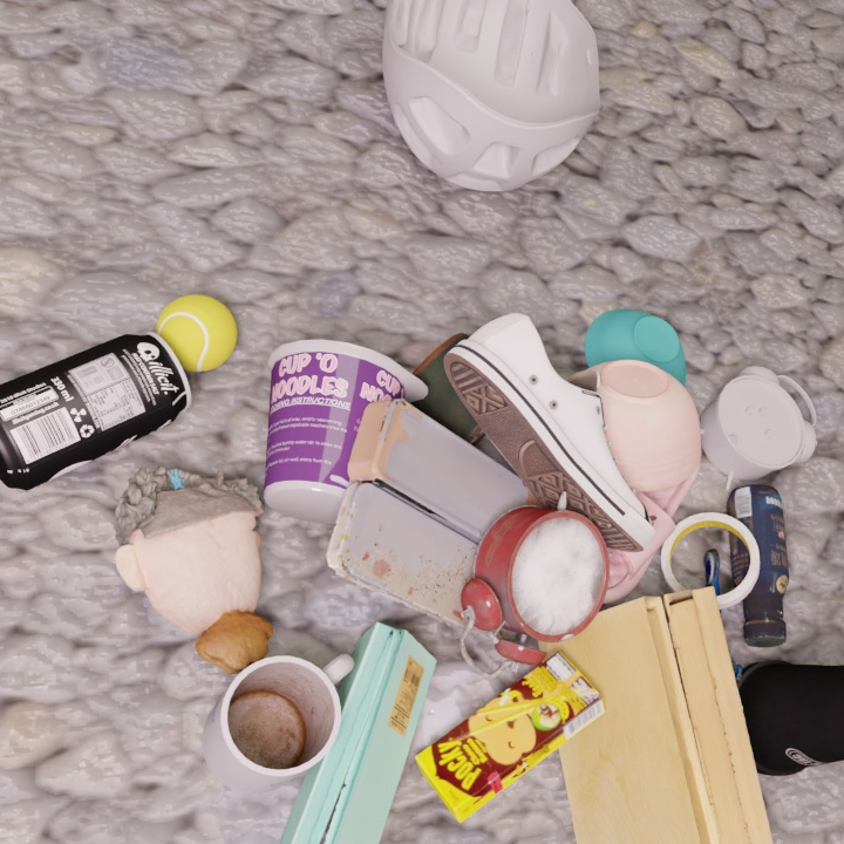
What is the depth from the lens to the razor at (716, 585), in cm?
103.6
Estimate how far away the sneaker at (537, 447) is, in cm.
93.4
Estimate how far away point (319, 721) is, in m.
0.762
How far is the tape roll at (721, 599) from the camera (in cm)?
103.6
